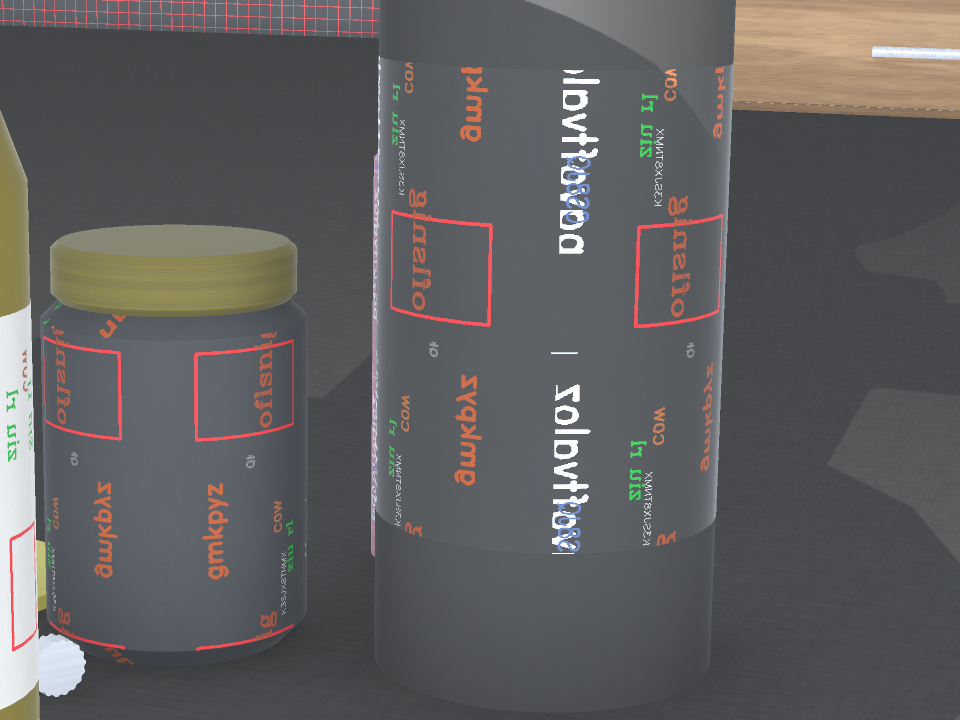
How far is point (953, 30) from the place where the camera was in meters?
2.25

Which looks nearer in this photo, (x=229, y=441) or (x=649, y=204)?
(x=649, y=204)

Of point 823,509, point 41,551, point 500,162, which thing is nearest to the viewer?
point 500,162

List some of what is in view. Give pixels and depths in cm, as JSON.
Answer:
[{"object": "jar", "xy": [174, 443], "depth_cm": 54.4}]

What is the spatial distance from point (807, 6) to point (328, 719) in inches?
73.17

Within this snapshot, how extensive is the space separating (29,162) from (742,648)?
4.036 feet

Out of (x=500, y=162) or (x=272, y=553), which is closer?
(x=500, y=162)

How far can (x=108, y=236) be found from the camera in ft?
1.88

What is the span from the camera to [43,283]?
1147mm

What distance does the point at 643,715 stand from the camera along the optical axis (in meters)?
0.53

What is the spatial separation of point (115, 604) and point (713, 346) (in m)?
0.16

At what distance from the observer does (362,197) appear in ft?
5.03

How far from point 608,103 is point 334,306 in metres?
0.60

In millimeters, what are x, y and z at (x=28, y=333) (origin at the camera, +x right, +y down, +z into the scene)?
(-86, -5, 417)

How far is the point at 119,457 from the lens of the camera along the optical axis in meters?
0.55

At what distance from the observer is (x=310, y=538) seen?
0.68 m

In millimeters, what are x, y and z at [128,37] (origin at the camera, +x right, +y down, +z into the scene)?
(-572, -525, 3572)

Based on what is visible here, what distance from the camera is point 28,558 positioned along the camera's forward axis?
0.42 metres
